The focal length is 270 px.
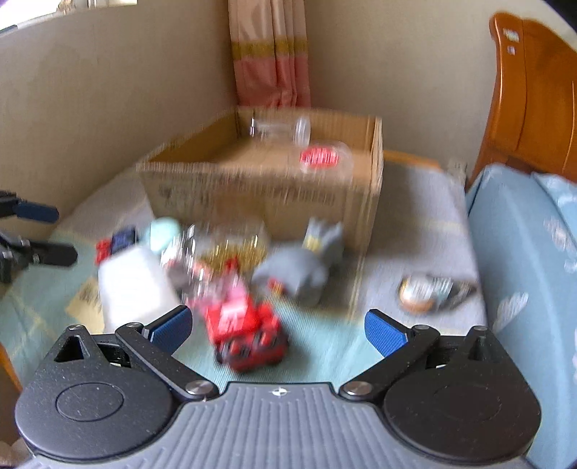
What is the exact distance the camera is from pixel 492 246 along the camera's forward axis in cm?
58.1

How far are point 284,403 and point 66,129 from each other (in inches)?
21.20

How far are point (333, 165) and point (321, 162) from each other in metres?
0.01

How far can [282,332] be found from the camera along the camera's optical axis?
17.4cm

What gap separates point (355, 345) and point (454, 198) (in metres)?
0.29

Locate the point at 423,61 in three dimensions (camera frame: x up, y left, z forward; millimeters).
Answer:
(691, -538, 712)

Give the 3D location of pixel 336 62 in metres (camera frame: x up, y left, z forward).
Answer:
(0.718, -0.223, 0.851)

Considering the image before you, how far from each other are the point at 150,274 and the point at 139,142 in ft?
1.56

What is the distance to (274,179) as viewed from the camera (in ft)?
0.73

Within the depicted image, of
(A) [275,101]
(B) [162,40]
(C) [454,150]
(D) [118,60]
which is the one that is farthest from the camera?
(C) [454,150]

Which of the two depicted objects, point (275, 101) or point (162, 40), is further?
point (275, 101)

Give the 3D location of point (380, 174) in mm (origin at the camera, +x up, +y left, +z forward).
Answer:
(63, -89, 217)

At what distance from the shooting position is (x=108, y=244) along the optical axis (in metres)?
0.25

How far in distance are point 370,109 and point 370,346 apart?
102.0 centimetres

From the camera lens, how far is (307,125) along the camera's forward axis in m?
0.39

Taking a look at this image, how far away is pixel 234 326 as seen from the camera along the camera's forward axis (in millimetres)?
175

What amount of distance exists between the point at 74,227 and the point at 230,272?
28.9cm

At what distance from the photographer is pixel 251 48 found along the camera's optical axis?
62.8 cm

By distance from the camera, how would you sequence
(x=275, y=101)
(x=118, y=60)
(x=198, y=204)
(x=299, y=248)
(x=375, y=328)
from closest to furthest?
(x=375, y=328) < (x=299, y=248) < (x=198, y=204) < (x=118, y=60) < (x=275, y=101)

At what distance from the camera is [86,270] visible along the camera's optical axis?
10.06 inches

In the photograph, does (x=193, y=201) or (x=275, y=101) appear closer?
(x=193, y=201)

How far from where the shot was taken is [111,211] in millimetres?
335

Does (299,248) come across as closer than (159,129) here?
Yes
